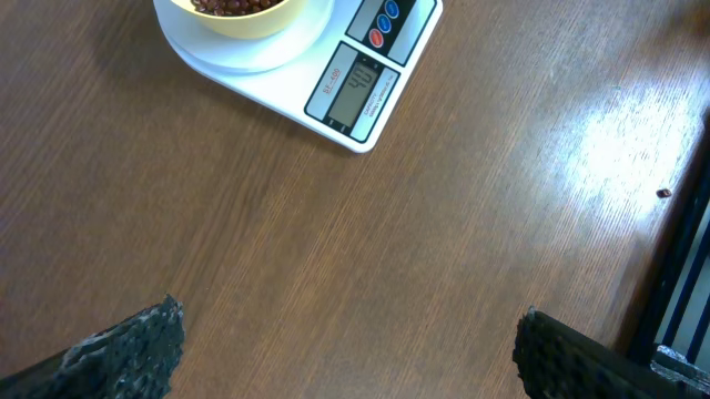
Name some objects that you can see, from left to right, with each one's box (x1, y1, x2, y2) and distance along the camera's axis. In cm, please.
1. white digital kitchen scale: [154, 0, 443, 153]; 28.9 cm
2. yellow bowl: [171, 0, 308, 39]; 24.4 cm
3. black metal frame: [628, 137, 710, 366]; 28.0 cm

